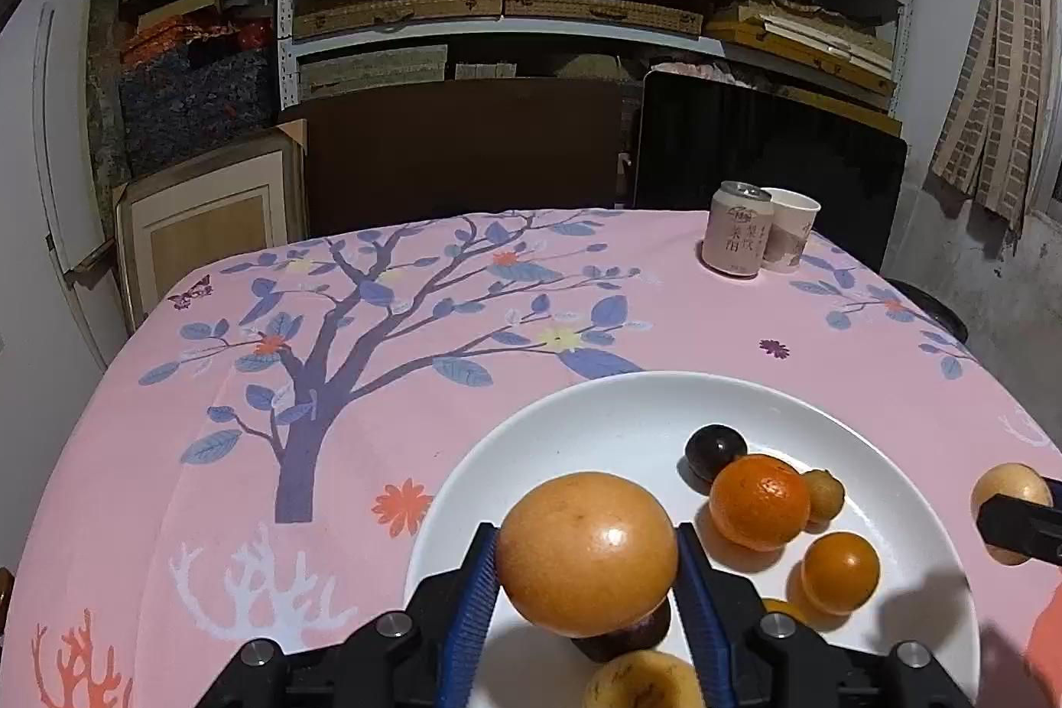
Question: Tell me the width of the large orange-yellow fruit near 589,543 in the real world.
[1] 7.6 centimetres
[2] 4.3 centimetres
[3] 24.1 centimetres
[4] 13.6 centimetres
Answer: 2

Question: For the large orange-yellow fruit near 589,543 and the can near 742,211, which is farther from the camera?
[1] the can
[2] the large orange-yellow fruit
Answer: 1

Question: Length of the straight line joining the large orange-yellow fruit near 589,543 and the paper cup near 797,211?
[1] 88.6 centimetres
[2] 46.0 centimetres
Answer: 2

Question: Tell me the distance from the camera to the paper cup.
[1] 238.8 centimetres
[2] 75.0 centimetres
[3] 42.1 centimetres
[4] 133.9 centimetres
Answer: 3

